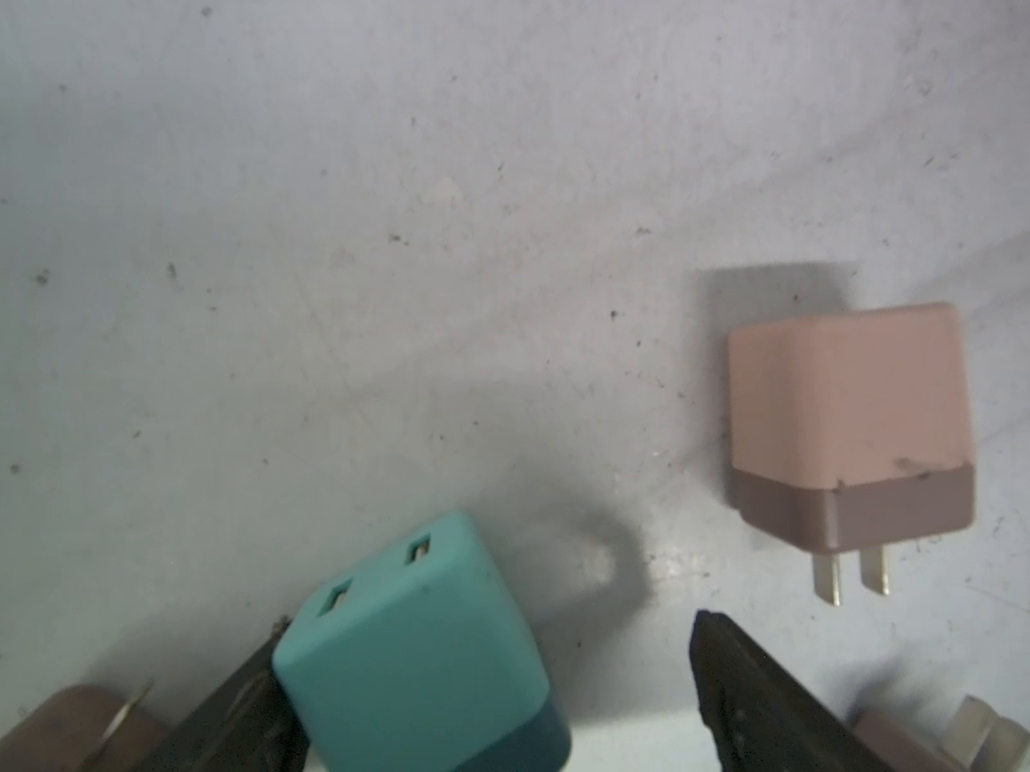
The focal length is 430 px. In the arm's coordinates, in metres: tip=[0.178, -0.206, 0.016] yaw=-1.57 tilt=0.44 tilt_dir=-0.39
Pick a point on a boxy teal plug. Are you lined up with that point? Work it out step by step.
Boxy teal plug: pixel (417, 661)
Spot straight below the gripper: (491, 631)
Error right in the image ≈ -0.016 m
Error up in the image ≈ 0.010 m (as if seen from straight overhead; perspective puts the point's pixel below the landing spot)
Image right, in the arm's axes = (cos(yaw), sin(yaw)) = (cos(-1.57), sin(-1.57)) = (0.001, -1.000)
Image up, in the arm's axes = (-sin(yaw), cos(yaw)) = (1.000, 0.001)
Move = error right × image right + error up × image up = -0.016 × (0.001, -1.000) + 0.010 × (1.000, 0.001) = (0.010, 0.016) m
Target = tip + move = (0.178, -0.206) + (0.010, 0.016) = (0.188, -0.190) m
Distance to move = √(0.010² + 0.016²) = 0.019 m
Lined up (within 0.02 m)? 0.019 < 0.02, so yes
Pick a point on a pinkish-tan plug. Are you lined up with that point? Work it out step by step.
Pinkish-tan plug: pixel (845, 413)
Spot straight below the gripper: (491, 631)
Error right in the image ≈ 0.066 m
Error up in the image ≈ 0.046 m
Image right, in the arm's axes = (cos(yaw), sin(yaw)) = (cos(-1.57), sin(-1.57)) = (0.001, -1.000)
Image up, in the arm's axes = (-sin(yaw), cos(yaw)) = (1.000, 0.001)
Move = error right × image right + error up × image up = 0.066 × (0.001, -1.000) + 0.046 × (1.000, 0.001) = (0.046, -0.066) m
Target = tip + move = (0.178, -0.206) + (0.046, -0.066) = (0.224, -0.272) m
Distance to move = √(0.046² + (-0.066)²) = 0.080 m
Lined up (within 0.02 m)? 0.080 ≥ 0.02, so no
